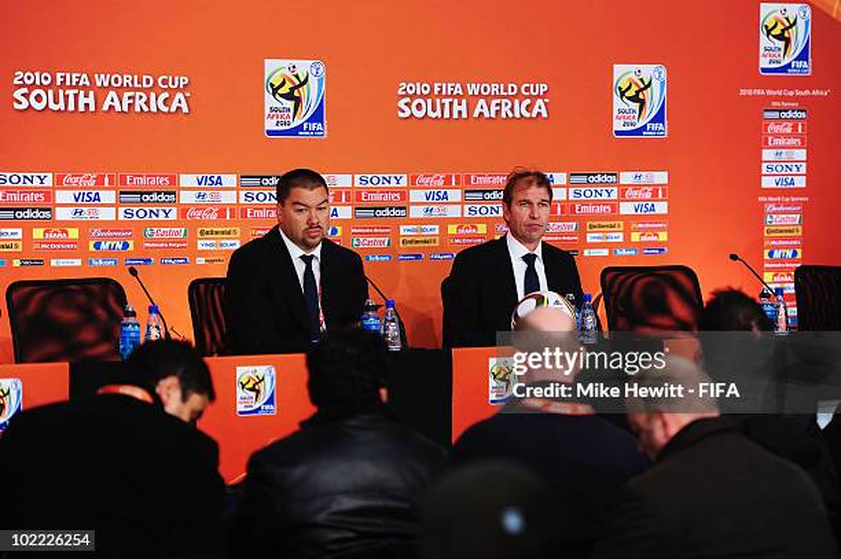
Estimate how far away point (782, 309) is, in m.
11.086
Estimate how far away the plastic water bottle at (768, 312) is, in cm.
1113.7
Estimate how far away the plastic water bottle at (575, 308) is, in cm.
961.7
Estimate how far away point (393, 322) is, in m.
9.906
